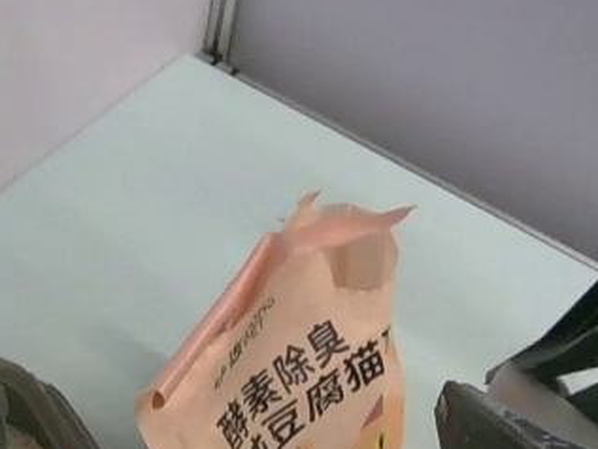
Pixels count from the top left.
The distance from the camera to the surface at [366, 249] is 437mm.
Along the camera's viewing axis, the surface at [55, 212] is 703mm out.
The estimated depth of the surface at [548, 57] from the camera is 815mm.
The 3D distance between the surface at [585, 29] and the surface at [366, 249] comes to 474mm.
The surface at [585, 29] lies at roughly 784mm from the camera.
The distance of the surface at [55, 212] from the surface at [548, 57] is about 532mm.
